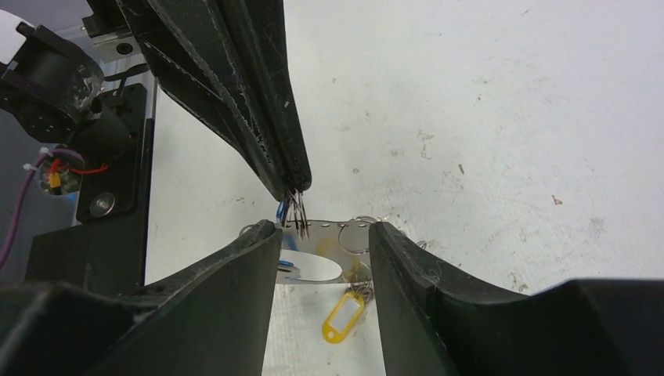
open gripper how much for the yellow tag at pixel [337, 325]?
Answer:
22 millimetres
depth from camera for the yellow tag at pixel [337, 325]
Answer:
302 millimetres
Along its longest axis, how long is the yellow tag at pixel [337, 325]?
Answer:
49 millimetres
